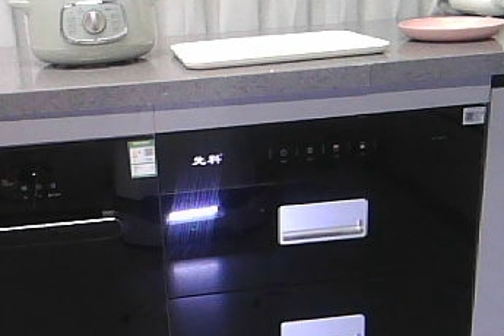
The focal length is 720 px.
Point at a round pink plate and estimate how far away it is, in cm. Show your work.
Position in the image: (443, 28)
Edges: (401, 29), (498, 29)
Size in the image = 498 - 401 = 97 px
Actual size ≈ 17.4 cm
Depth = focal length · actual size / size in the image = 720 · 17.4 / 97 = 129.2 cm
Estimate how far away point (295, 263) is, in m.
1.33
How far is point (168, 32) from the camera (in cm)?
178.2
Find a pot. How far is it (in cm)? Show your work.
Position in the image: (79, 24)
Edges: (28, 29), (155, 20)
Size in the image = √((155 - 28)² + (29 - 20)²) = 127 px
Actual size ≈ 23.8 cm
Depth = focal length · actual size / size in the image = 720 · 23.8 / 127 = 134.9 cm
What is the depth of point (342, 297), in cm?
136.3
